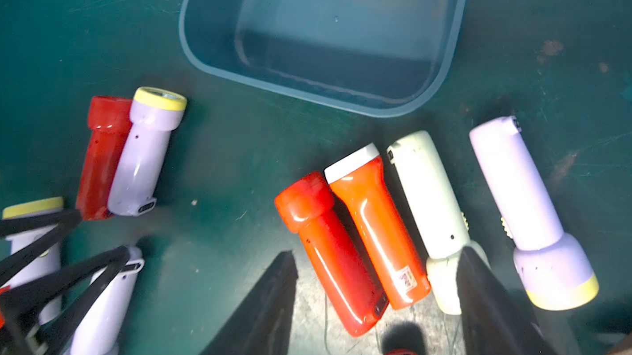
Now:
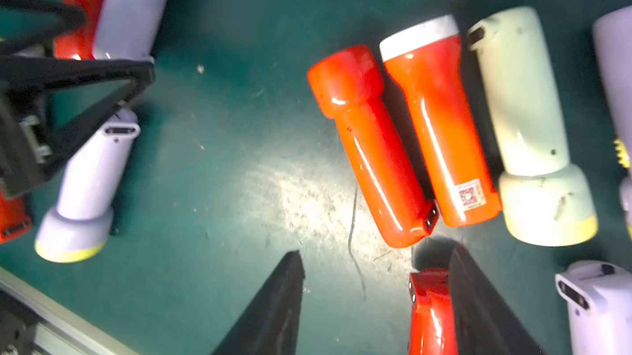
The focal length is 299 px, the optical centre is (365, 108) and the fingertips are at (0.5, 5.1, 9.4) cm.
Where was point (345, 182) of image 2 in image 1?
[316, 283]
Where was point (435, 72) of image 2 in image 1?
[366, 187]
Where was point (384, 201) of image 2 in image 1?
[342, 298]
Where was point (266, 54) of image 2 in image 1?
[245, 183]
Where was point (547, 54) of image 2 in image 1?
[439, 163]
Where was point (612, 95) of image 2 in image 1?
[487, 187]
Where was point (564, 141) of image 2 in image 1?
[460, 226]
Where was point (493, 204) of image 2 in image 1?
[423, 285]
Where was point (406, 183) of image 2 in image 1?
[358, 278]
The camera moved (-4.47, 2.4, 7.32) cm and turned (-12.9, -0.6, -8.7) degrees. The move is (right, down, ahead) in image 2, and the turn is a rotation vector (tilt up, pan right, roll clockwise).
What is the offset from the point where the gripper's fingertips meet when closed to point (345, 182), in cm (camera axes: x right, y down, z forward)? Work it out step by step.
In image 1: (316, 283)
Lens distortion: small
Corrected for the turn = (316, 283) rotated by (12.9, 0.6, 8.7) degrees = (305, 194)
Disparity in x = 305 - 345 = -40 px
Pixels from centre = 305 - 365 = -60 px
Depth = (focal length · move right - pixels from centre · move ahead) / disparity = (299 · (-4.47) - (-60) · 7.32) / (-40) = (-1336.53 - (-439.2)) / (-40) = -897.33 / (-40) = 22.4 cm
Right of the camera ≈ -1.5 cm
Down from the camera ≈ 5.2 cm
Offset = (right, down, depth) - fingertips = (-1.5, 5.2, 22.4) - (0.5, 5.1, 9.4) = (-2.0, 0.1, 13.0) cm
Between the fingers? no
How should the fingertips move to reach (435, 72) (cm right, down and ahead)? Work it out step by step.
In image 1: (366, 187)
Lens distortion: small
Corrected for the turn = (366, 187) rotated by (12.9, 0.6, 8.7) degrees = (362, 118)
Disparity in x = 362 - 435 = -73 px
Pixels from centre = 362 - 365 = -3 px
Depth = (focal length · move right - pixels from centre · move ahead) / disparity = (299 · (-4.47) - (-3) · 7.32) / (-73) = (-1336.53 - (-21.96)) / (-73) = -1314.57 / (-73) = 18.0 cm
Right of the camera ≈ 4.2 cm
Down from the camera ≈ -2.0 cm
Offset = (right, down, depth) - fingertips = (4.2, -2.0, 18.0) - (0.5, 5.1, 9.4) = (3.7, -7.1, 8.6) cm
Between the fingers? no
